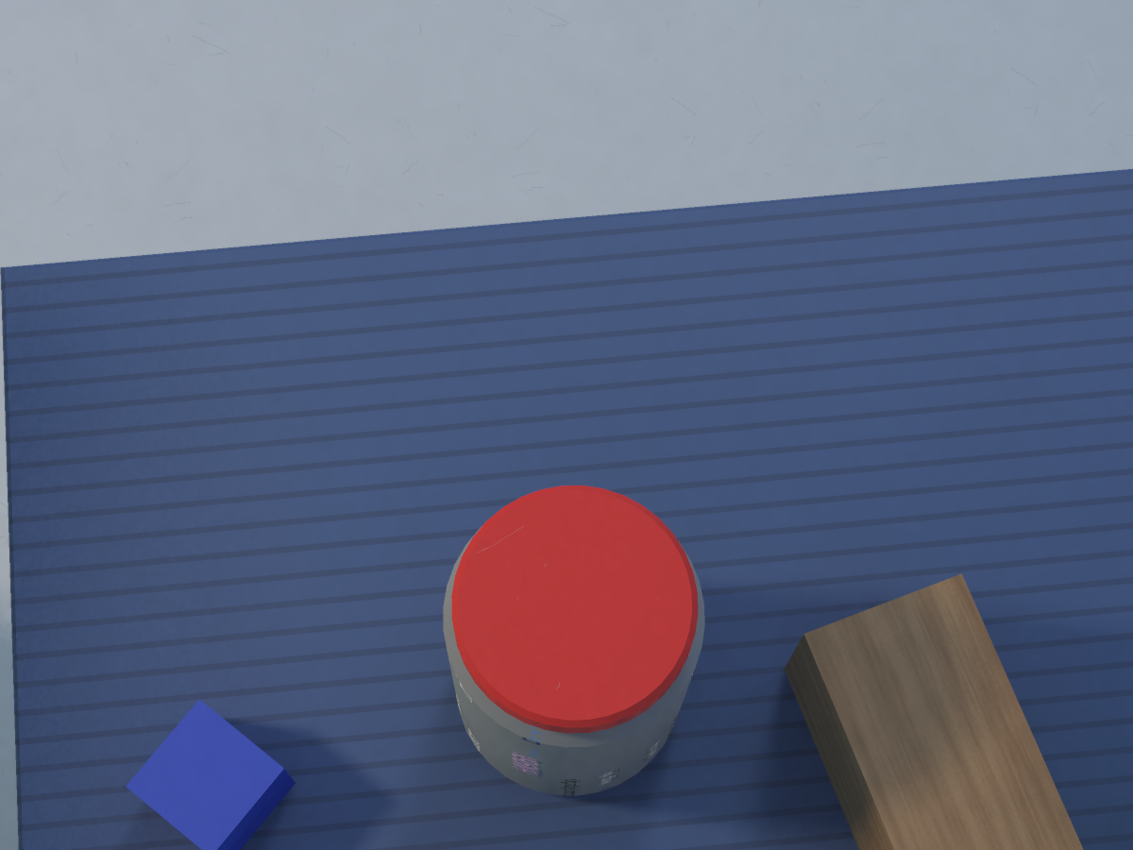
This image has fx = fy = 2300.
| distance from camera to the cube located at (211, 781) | 0.80 m. |
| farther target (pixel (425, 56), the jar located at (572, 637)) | Pixel (425, 56). |
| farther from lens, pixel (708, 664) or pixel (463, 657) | Pixel (708, 664). |
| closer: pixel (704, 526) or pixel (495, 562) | Pixel (495, 562). |
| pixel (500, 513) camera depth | 0.72 m. |
